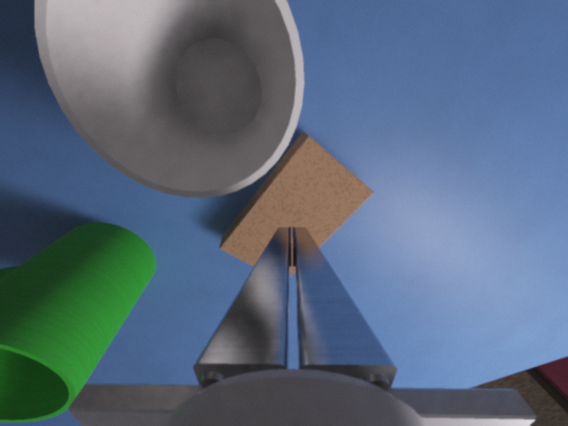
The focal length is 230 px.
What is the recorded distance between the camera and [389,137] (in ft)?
0.573

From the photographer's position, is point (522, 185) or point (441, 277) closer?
point (522, 185)

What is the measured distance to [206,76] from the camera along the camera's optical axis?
0.473 ft

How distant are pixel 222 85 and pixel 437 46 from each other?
145 mm

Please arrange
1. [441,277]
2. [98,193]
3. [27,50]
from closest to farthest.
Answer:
[27,50] → [98,193] → [441,277]

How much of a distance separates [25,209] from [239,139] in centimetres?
18.4

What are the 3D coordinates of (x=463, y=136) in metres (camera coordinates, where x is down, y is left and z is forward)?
(-0.061, -0.143, 0.179)

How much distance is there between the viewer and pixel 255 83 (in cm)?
14.8

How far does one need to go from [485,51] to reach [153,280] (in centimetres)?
32.4

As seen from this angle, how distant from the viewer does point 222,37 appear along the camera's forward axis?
0.438ft

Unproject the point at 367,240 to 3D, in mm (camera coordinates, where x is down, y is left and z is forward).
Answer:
(27, -81, 218)

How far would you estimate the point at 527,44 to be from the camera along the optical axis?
15.4 centimetres

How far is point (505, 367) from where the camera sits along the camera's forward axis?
0.350m

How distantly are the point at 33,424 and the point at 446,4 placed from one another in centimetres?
64.7

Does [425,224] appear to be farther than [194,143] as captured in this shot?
Yes

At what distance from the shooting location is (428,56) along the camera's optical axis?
15.2 centimetres

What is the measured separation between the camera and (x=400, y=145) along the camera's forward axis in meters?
0.179
